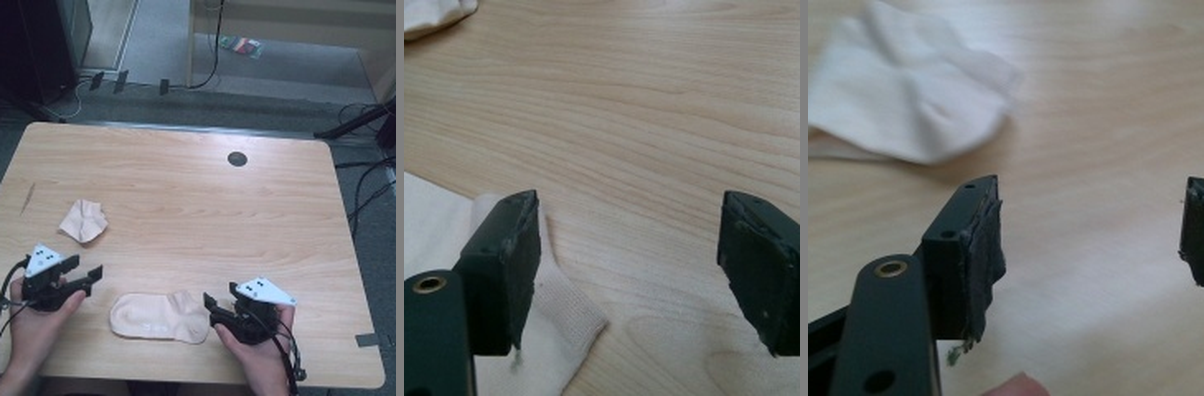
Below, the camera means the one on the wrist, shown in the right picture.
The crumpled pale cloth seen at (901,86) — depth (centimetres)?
approximately 16.9 centimetres
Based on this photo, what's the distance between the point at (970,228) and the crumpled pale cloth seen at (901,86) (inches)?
approximately 4.5 inches
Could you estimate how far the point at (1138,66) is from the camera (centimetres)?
approximately 22.5 centimetres
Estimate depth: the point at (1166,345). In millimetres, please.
approximately 124 millimetres
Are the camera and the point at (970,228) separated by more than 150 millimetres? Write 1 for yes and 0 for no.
0
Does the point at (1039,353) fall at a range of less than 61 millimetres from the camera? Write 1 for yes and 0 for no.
0
